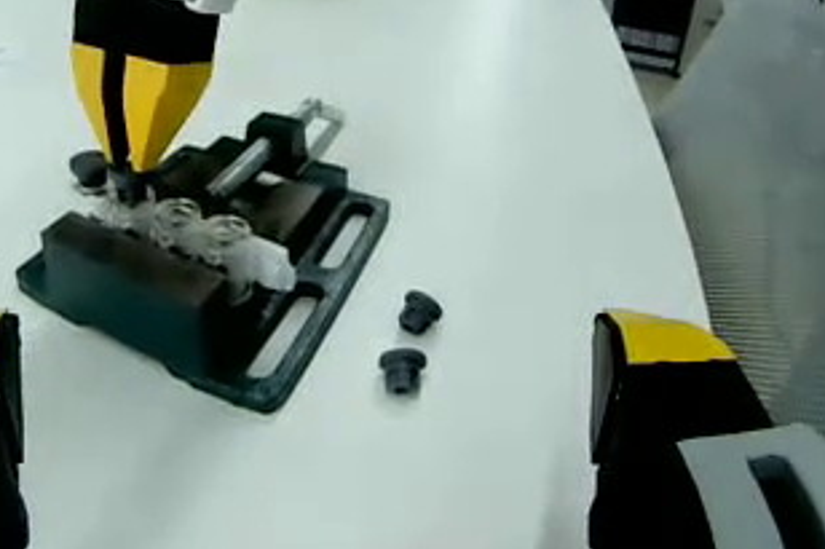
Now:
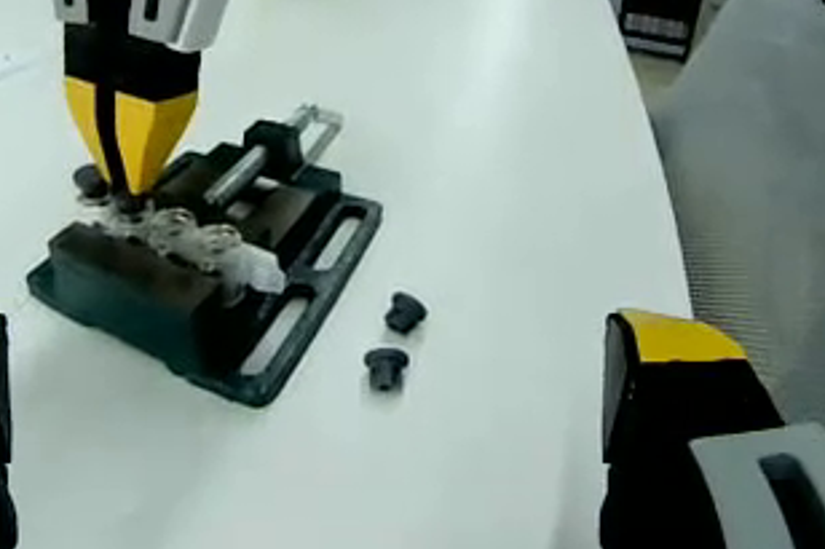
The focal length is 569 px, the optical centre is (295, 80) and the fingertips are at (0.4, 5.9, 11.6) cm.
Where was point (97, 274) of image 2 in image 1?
[94, 268]
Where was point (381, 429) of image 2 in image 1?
[394, 434]
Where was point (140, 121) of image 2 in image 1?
[151, 89]
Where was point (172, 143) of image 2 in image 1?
[182, 123]
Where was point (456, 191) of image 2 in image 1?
[464, 187]
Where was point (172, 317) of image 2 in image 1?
[176, 314]
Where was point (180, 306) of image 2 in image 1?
[186, 303]
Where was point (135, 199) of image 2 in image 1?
[138, 182]
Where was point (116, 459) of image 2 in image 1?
[115, 465]
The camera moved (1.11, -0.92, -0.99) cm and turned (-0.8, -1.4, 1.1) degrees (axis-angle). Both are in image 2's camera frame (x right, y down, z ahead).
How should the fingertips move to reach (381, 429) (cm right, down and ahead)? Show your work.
Match in image 1: (394, 434)
Lens distortion: too large to triangulate
Depth ≈ 19.1 cm
Right of the camera ≈ 3.4 cm
Down from the camera ≈ 13.7 cm
Offset = (right, down, depth) - fingertips = (3.4, 13.7, 19.1) - (0.4, 5.9, 11.6) = (3.0, 7.8, 7.5) cm
Between the fingers? no
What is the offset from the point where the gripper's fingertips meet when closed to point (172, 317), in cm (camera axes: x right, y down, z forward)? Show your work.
Match in image 1: (176, 314)
Lens distortion: too large to triangulate
Depth ≈ 20.1 cm
Right of the camera ≈ -4.7 cm
Down from the camera ≈ 9.1 cm
Offset = (right, down, depth) - fingertips = (-4.7, 9.1, 20.1) - (0.4, 5.9, 11.6) = (-5.1, 3.2, 8.5) cm
Between the fingers? no
